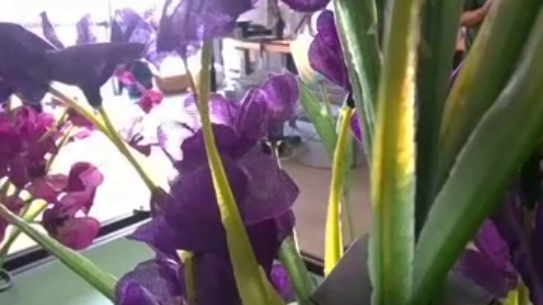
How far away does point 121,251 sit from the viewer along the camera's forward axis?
71.0 cm

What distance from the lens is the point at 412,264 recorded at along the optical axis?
73 mm

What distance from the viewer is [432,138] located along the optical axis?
0.07 m

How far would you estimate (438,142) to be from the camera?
7.4 centimetres

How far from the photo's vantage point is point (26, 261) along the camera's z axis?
0.71 metres

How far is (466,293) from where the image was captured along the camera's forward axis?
0.07 metres

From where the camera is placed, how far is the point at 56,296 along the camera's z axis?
0.63m

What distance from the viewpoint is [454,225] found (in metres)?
0.07
